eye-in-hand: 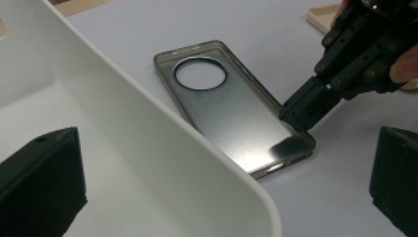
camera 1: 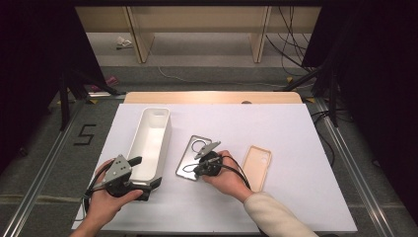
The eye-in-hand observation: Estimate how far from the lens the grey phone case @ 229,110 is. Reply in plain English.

The picture puts the grey phone case @ 229,110 at a depth of 275 millimeters.

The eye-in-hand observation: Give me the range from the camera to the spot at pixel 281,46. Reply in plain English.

The z-distance from the camera to the spot at pixel 281,46 is 356 millimeters.

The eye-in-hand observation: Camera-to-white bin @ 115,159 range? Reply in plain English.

Looking through the camera, the white bin @ 115,159 is about 228 millimeters away.

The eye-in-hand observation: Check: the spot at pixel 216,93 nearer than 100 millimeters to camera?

no

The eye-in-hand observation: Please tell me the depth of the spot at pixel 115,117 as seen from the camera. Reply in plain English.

The distance between the lens and the spot at pixel 115,117 is 191 millimeters.

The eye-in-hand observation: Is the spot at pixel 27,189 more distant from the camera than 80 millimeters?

no

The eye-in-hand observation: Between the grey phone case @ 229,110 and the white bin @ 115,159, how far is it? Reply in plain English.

A straight line from the white bin @ 115,159 to the grey phone case @ 229,110 would be 106 millimeters long.

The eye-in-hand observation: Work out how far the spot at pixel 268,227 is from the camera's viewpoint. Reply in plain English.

The spot at pixel 268,227 lies at roughly 101 millimeters from the camera.

